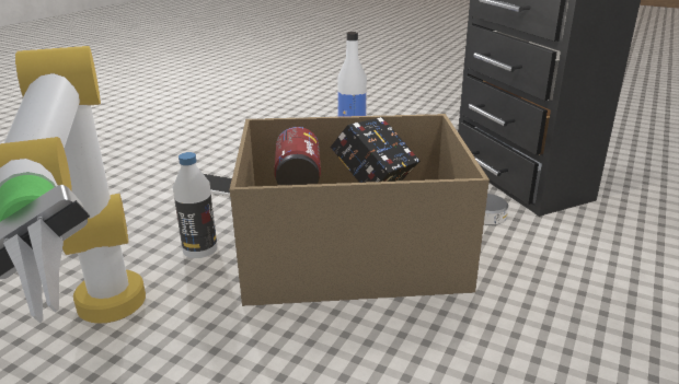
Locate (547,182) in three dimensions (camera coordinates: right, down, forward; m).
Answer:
(0.435, -0.020, 1.182)

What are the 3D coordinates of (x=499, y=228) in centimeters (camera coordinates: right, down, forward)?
(33.4, 7.5, 118.0)

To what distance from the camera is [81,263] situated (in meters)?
0.92

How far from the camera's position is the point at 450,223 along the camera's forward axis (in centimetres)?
92.2

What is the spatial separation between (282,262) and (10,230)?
443 millimetres

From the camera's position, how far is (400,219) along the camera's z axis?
912 millimetres

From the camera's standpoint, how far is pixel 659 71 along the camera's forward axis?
7.215 feet

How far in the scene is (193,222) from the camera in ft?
3.48

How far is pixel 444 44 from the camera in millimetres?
2596

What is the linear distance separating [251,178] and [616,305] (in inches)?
27.48

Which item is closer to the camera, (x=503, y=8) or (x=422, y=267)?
(x=422, y=267)

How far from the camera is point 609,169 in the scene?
4.672 feet

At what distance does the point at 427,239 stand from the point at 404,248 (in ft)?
0.14

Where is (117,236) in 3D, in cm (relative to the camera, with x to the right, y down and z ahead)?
(-33.6, 6.8, 89.2)

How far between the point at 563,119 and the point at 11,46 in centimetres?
240.2

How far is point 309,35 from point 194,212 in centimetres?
187.4

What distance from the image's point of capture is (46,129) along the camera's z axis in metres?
0.72

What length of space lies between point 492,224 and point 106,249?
73.2cm

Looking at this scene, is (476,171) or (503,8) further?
(503,8)

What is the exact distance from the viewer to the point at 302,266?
94.2 centimetres
